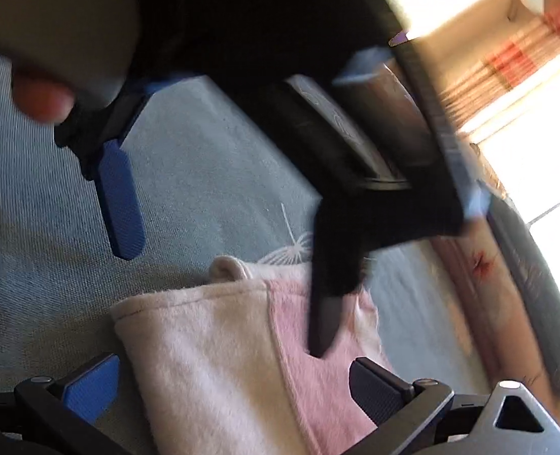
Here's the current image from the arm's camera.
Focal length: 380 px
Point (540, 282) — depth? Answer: 861 mm
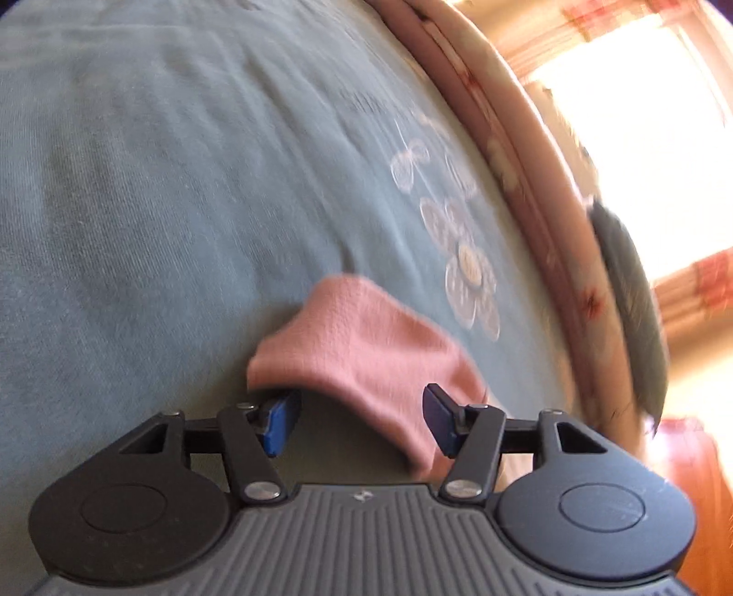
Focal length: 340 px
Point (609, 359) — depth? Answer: 686 mm
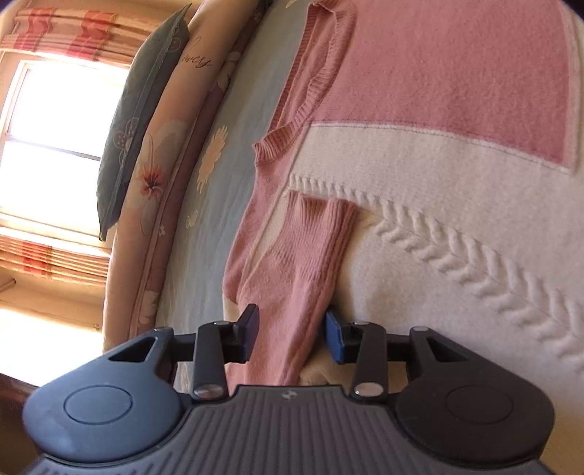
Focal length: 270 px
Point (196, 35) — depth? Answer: 521 mm
